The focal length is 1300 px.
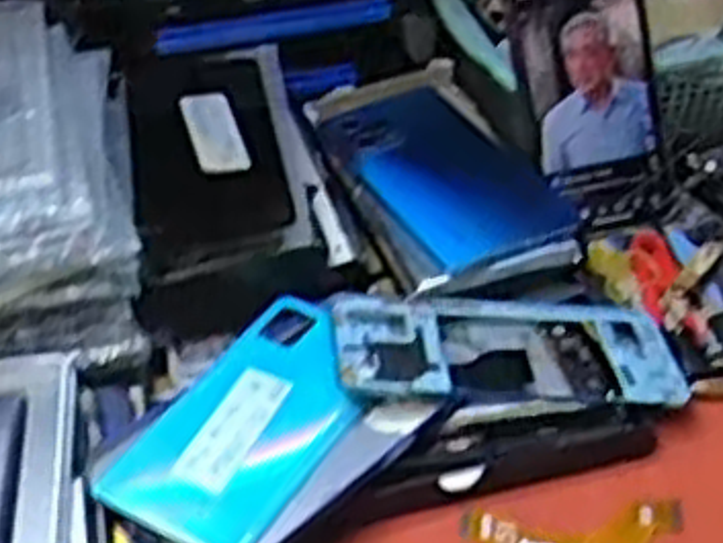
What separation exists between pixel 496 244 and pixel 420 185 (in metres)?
0.08

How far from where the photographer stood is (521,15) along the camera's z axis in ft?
2.21

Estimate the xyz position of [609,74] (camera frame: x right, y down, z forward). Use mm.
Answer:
(130, -103, 687)

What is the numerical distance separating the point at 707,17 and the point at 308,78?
0.24 metres

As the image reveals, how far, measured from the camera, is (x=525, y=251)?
618mm

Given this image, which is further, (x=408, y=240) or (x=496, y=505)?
(x=408, y=240)

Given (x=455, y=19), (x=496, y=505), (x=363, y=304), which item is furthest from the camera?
(x=455, y=19)

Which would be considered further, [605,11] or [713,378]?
[605,11]

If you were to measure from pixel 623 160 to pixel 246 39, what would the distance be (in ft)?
0.72

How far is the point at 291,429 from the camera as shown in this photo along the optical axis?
56.3 centimetres

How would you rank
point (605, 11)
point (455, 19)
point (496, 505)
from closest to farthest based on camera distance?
1. point (496, 505)
2. point (605, 11)
3. point (455, 19)

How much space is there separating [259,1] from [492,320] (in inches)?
9.53

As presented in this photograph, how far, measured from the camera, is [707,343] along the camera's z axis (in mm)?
629

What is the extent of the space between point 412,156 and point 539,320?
0.13 metres

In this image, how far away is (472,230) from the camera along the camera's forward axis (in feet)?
2.11

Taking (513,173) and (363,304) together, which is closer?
(363,304)

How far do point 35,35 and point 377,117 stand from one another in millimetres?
186

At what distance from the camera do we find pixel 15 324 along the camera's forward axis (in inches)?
22.90

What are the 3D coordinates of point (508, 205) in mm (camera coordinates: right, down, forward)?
(76, -34, 669)

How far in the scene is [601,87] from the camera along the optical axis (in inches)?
27.06

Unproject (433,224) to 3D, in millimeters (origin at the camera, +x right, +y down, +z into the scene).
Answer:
(35, -23, 645)

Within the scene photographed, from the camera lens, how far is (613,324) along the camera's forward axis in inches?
24.44

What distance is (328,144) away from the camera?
713mm
